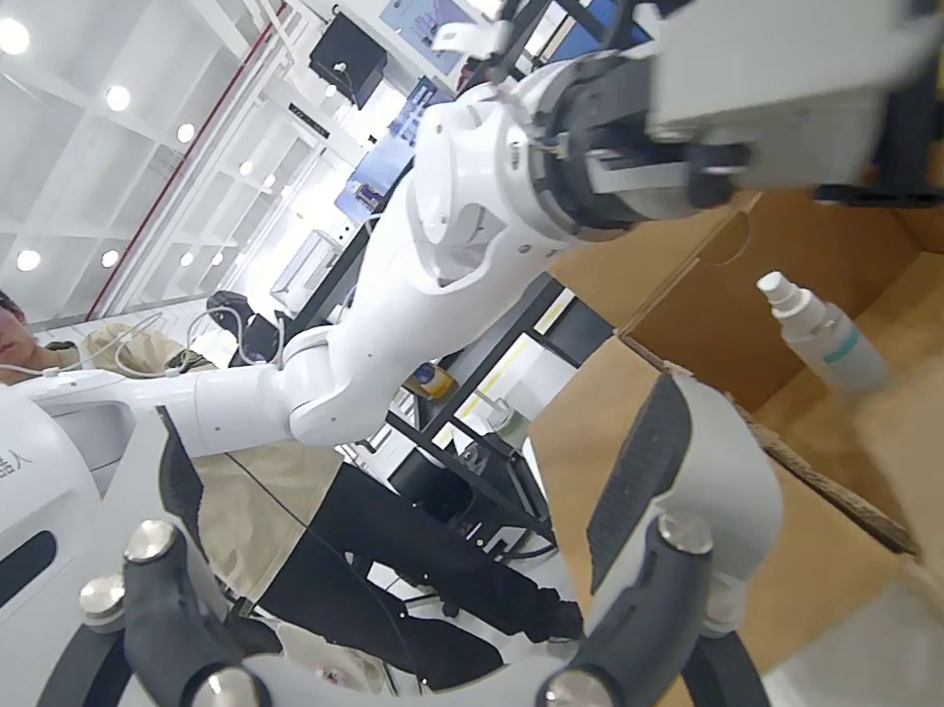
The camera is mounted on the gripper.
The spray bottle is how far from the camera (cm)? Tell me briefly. Approximately 31.8 cm.
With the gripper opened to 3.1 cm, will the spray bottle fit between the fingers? No
